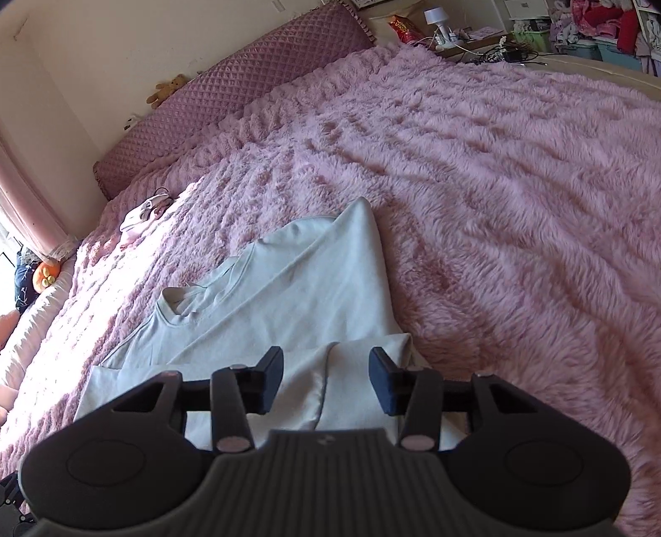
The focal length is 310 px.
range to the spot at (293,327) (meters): 0.26
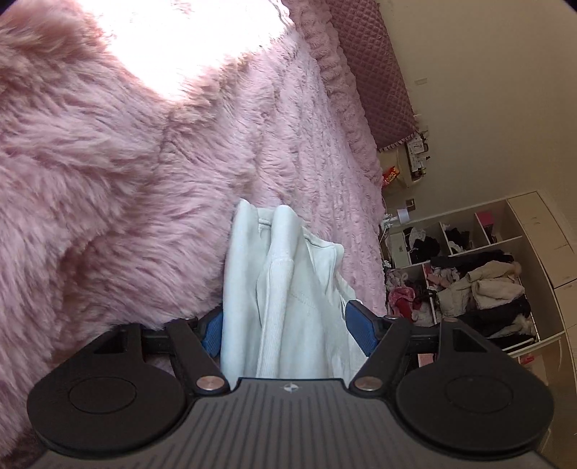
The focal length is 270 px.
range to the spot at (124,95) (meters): 0.08
